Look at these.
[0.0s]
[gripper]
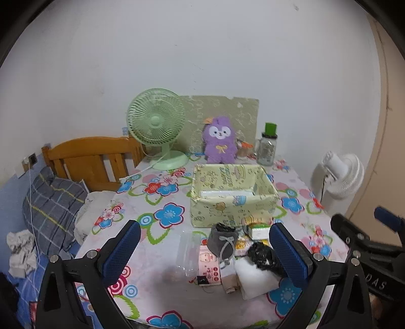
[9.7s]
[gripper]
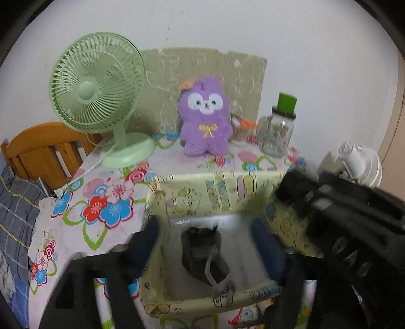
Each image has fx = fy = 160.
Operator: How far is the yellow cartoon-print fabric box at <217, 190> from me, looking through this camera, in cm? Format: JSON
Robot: {"answer_cm": 21}
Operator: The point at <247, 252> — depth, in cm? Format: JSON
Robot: {"answer_cm": 21}
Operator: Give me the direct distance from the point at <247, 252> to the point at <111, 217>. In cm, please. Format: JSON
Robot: {"answer_cm": 25}
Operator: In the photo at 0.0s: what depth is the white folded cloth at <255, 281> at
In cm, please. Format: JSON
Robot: {"answer_cm": 22}
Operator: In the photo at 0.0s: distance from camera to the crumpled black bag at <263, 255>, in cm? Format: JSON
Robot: {"answer_cm": 24}
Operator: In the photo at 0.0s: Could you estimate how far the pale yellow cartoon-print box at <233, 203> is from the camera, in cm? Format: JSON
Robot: {"answer_cm": 32}
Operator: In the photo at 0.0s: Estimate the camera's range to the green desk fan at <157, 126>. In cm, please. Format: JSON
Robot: {"answer_cm": 50}
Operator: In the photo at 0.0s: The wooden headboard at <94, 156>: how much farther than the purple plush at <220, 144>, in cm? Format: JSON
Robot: {"answer_cm": 12}
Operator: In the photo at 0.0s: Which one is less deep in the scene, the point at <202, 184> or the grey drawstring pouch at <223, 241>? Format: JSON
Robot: {"answer": "grey drawstring pouch at <223, 241>"}
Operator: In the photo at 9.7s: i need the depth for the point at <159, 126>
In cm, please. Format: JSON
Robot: {"answer_cm": 49}
